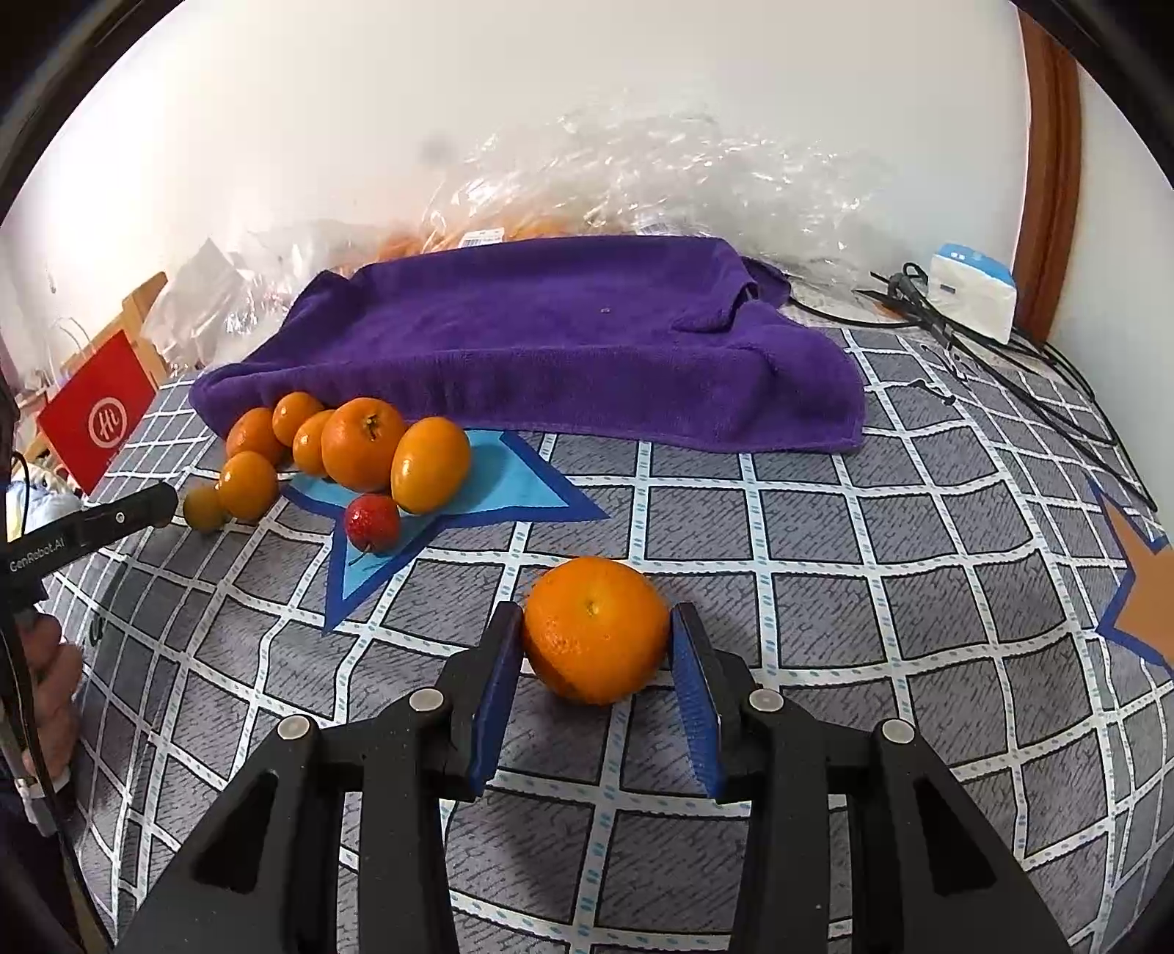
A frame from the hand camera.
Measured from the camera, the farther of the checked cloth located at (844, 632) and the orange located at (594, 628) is the checked cloth.
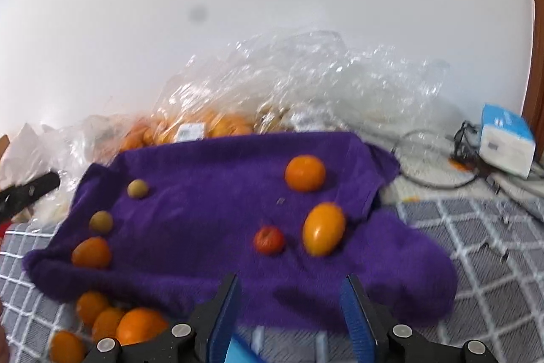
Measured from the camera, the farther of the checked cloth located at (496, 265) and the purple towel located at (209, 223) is the purple towel.
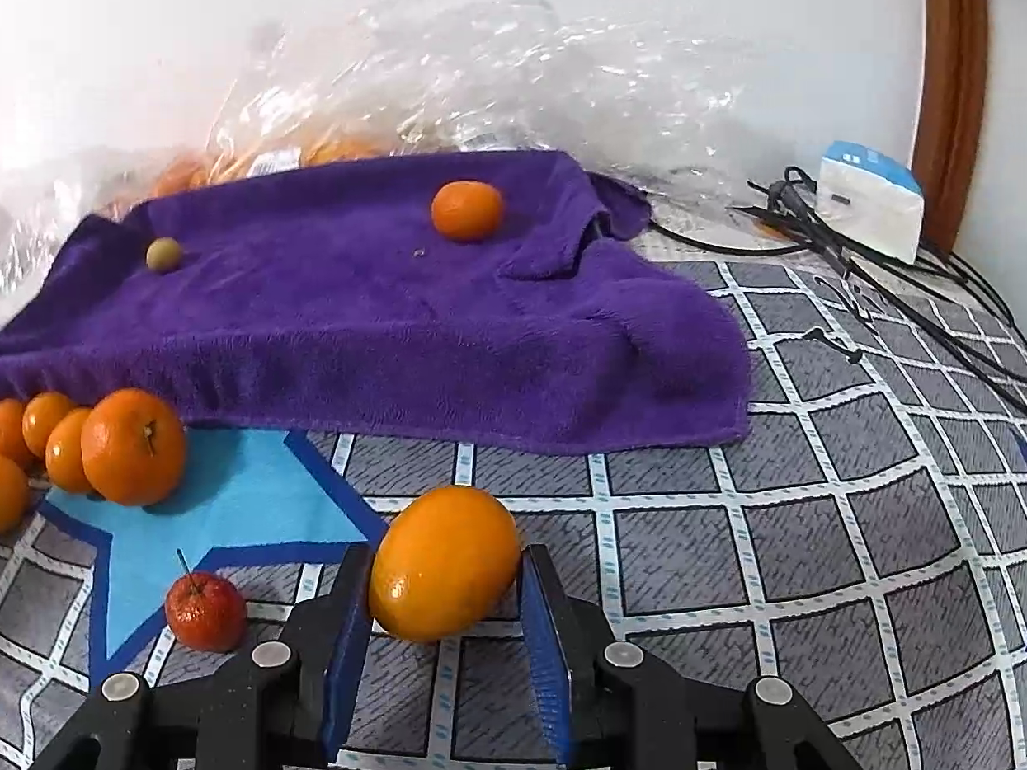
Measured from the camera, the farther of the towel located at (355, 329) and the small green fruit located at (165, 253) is the small green fruit.
